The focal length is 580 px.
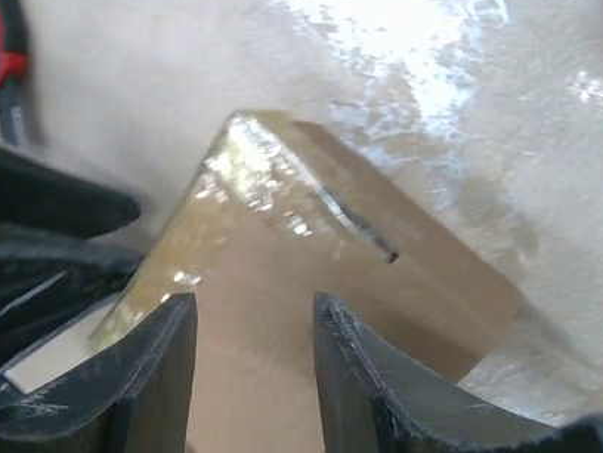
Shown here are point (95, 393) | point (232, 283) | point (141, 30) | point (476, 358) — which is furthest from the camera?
point (141, 30)

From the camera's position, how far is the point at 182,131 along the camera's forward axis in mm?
266

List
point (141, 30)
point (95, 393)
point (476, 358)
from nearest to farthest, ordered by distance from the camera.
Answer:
point (95, 393), point (476, 358), point (141, 30)

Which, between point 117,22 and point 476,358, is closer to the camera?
point 476,358

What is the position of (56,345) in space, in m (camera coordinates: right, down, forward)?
(-0.136, 0.066, 0.312)

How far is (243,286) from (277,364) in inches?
1.08

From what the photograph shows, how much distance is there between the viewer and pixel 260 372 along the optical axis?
0.620 ft

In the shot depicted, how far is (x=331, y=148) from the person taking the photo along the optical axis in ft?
0.643

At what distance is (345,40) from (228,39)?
5.4 centimetres

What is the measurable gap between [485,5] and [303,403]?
150mm

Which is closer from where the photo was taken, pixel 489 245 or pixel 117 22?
pixel 489 245

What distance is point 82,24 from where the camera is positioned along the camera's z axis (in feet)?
0.944

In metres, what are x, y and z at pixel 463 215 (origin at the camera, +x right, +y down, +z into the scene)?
(0.059, -0.004, 0.217)

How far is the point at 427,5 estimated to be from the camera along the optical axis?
21.7cm

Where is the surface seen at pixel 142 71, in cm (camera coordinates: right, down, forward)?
(-7.6, -7.4, 27.4)

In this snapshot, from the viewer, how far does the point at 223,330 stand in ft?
0.632

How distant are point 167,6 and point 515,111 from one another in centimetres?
16.0

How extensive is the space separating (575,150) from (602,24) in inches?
1.59

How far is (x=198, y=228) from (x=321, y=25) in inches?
3.95

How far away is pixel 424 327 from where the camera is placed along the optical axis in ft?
0.550

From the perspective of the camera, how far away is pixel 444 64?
0.709ft

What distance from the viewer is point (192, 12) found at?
0.851 ft

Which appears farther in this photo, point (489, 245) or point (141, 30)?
point (141, 30)
